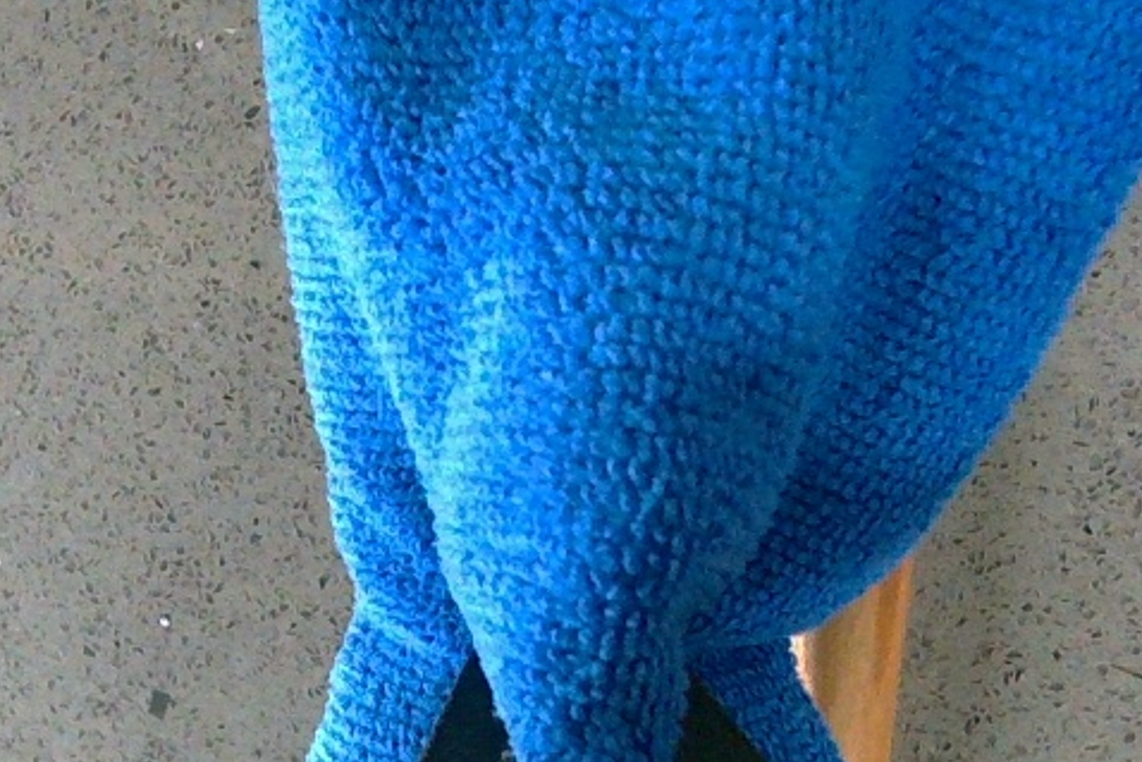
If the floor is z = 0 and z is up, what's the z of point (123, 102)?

About 0.0 inches.

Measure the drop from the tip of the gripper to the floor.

About 6.3 inches.

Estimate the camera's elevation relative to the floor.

About 10.3 inches.

